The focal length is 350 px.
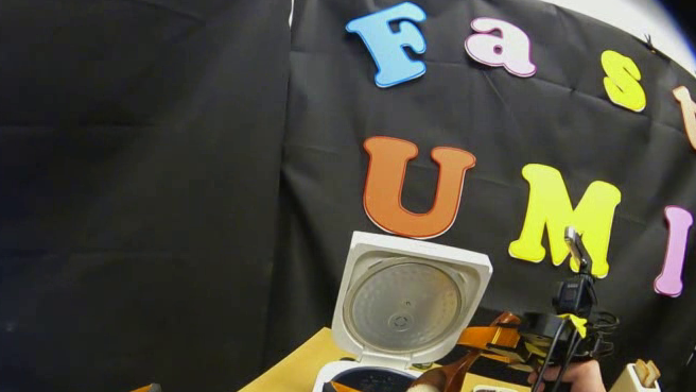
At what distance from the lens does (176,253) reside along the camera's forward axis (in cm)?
66.8

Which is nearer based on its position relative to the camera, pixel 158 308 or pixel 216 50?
pixel 158 308

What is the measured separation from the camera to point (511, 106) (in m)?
0.847

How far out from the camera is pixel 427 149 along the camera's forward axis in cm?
92.1

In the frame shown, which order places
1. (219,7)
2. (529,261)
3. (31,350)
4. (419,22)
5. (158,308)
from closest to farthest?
(31,350) < (158,308) < (219,7) < (529,261) < (419,22)

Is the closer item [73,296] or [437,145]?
[73,296]

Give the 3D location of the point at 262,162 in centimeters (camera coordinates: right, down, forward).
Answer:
(-22.8, -10.8, 89.8)

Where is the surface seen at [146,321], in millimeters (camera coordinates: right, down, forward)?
(-430, 308, 594)

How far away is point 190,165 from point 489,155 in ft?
2.488

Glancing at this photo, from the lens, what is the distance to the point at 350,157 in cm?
96.9

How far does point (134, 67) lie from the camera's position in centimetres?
53.7

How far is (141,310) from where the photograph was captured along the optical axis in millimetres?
584

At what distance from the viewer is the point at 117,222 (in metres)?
0.537

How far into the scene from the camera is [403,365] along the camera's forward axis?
0.498 meters

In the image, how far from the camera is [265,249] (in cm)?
93.3

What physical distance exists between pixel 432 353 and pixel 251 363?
674 millimetres

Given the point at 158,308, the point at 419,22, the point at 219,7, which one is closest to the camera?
the point at 158,308

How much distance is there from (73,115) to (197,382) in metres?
0.822

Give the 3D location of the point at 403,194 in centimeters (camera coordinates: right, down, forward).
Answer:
(15.5, -0.6, 92.9)

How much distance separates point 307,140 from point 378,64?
0.357 m

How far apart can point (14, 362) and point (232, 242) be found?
622mm

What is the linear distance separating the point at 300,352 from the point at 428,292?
0.397m

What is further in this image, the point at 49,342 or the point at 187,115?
the point at 187,115
